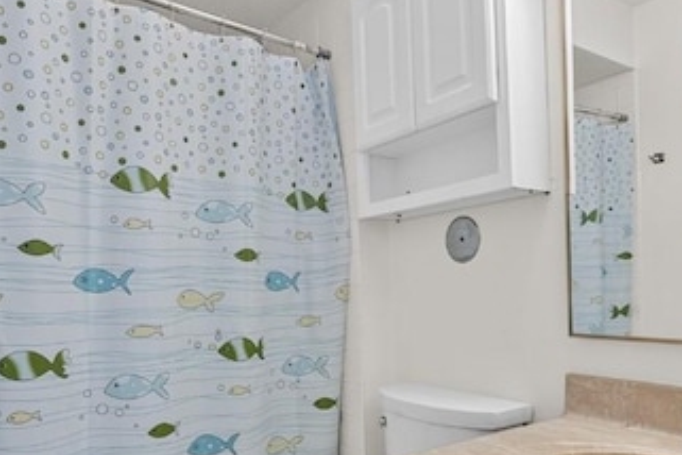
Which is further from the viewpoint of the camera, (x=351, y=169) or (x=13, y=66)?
(x=351, y=169)

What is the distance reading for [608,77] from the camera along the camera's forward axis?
130 centimetres

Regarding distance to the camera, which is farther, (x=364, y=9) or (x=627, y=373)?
(x=364, y=9)

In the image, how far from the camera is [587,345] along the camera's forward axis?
50.2 inches

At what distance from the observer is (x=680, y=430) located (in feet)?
3.48

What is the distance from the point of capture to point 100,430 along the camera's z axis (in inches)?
59.3

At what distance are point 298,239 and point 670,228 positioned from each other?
114 centimetres

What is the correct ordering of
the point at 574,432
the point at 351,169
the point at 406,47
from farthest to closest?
the point at 351,169, the point at 406,47, the point at 574,432

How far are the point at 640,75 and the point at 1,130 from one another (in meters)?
1.54

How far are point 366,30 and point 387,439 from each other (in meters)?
1.24

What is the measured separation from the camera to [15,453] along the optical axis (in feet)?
4.55

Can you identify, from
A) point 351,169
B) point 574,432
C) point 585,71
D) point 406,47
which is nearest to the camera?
point 574,432

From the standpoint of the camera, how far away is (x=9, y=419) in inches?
54.8

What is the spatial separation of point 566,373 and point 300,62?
137cm

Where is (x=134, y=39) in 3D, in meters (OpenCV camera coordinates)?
(-0.58, -0.52, 1.69)

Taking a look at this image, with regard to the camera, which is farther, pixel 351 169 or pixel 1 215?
pixel 351 169

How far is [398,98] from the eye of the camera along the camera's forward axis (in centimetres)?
164

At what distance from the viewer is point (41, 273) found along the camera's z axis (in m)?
1.47

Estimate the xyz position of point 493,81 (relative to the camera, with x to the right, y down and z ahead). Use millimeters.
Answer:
(371, -339, 1355)

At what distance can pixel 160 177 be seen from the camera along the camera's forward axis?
1684 millimetres

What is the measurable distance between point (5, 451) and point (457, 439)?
1149 mm

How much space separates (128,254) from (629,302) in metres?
1.32

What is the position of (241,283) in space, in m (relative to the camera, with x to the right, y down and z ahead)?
(-0.31, 0.19, 1.78)
